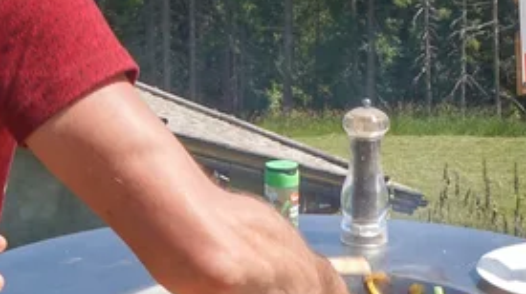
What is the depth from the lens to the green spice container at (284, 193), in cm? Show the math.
Opposite edges: (291, 160), (290, 223)
True size parallel to the image plane ≈ 17.6 cm
Size in the image = sqrt((291 - 290)^2 + (223 - 160)^2) = 63 px
Focal length ≈ 1300 px
Depth = focal length * true size / size in the image = 1300 * 17.6 / 63 = 363.2 cm
